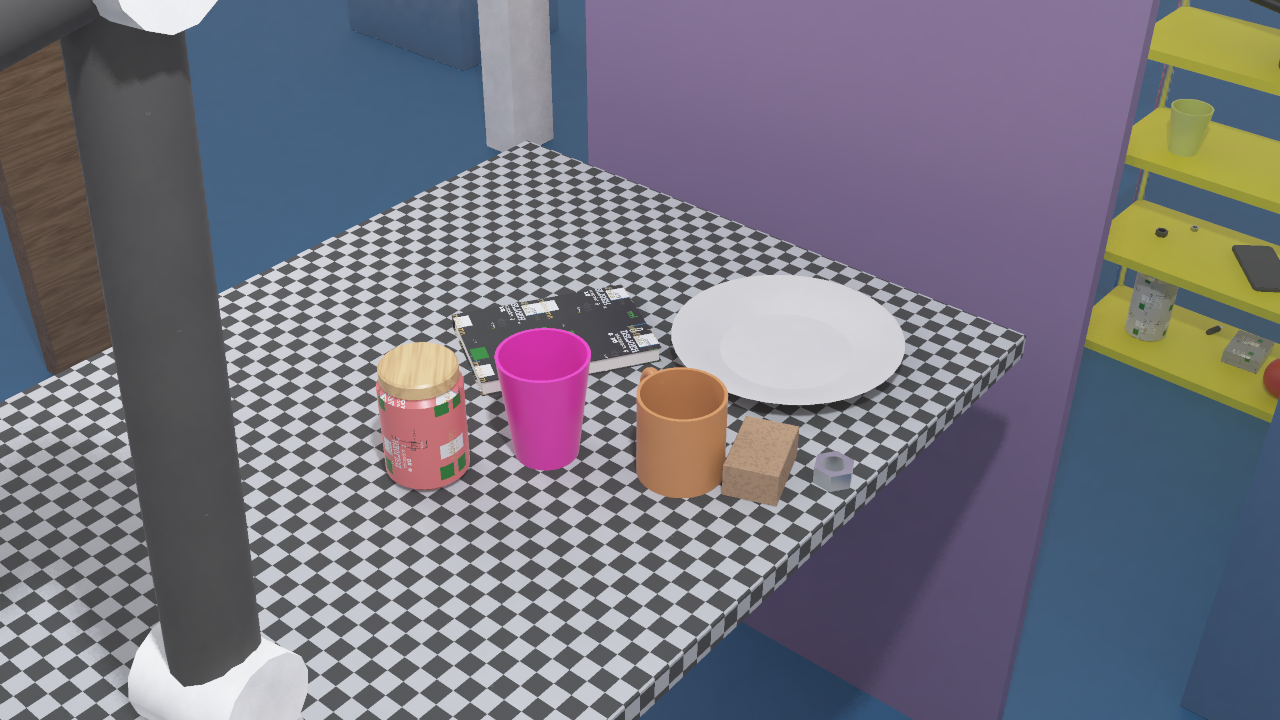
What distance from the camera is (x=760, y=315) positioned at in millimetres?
1439

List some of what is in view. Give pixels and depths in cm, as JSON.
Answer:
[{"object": "book", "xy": [572, 312], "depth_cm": 142.1}, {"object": "mug", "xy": [680, 443], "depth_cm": 117.9}]

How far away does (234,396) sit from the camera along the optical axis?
4.365 ft

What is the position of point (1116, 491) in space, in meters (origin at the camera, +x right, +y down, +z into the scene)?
(0.801, 0.221, 2.395)

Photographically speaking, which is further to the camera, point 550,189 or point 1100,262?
point 550,189

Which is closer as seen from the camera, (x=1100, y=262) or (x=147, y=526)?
(x=147, y=526)

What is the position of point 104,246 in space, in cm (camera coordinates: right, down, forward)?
(-27.2, -5.8, 72.3)

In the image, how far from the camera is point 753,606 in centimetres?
114.0

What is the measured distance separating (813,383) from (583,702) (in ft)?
1.44

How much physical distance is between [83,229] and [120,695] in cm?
171.4

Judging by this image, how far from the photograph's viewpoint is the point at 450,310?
1453mm

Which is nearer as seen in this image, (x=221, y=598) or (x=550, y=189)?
(x=221, y=598)

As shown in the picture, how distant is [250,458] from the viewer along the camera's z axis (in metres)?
1.25

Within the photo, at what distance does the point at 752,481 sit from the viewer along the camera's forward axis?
119.7 centimetres

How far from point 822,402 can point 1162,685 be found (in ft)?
3.43

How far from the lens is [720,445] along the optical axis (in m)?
1.20

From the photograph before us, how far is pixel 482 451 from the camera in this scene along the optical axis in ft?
4.15

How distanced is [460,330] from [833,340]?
1.203 feet
